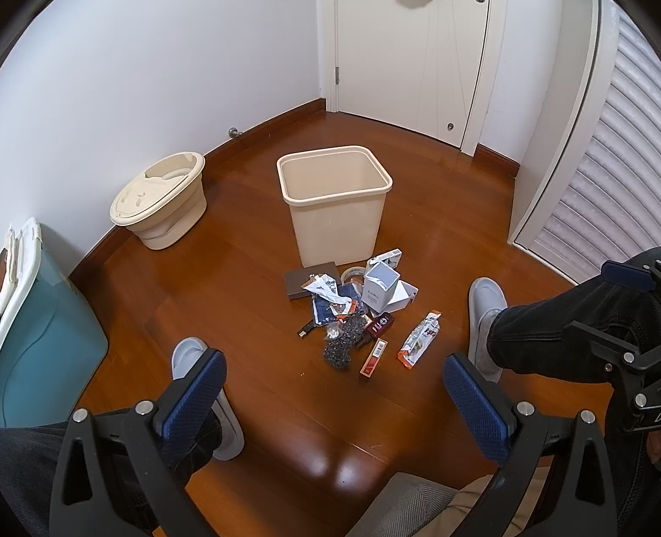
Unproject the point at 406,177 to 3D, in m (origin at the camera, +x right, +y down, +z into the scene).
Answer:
(0.304, -0.366, 0.968)

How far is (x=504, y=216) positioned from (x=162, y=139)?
4.494 feet

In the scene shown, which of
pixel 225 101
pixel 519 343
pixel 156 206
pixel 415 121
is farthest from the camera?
pixel 415 121

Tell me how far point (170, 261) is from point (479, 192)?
1186 millimetres

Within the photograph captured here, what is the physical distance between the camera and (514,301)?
24.60 inches

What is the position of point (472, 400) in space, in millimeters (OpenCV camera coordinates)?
(55, 51, 82)

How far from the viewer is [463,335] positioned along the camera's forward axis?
574 millimetres

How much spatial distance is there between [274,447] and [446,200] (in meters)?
0.940

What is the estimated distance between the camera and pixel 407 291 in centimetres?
60.1

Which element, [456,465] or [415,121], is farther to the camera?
[415,121]

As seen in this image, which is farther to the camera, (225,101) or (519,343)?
(225,101)

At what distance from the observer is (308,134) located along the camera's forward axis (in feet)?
3.974

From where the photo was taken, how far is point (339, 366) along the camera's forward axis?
52.9 cm

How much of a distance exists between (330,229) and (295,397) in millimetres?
376

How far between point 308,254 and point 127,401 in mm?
629

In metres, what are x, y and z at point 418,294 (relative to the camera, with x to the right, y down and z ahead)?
(0.226, 0.068, 0.647)

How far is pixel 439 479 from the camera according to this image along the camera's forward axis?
372 mm

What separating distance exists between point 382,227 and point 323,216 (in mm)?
304

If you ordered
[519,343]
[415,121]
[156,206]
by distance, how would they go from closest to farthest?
1. [519,343]
2. [156,206]
3. [415,121]

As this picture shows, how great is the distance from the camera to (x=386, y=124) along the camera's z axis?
1308 mm

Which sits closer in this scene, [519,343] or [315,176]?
[519,343]

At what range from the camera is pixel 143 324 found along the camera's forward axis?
23.25 inches

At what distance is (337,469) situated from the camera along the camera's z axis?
40.4cm
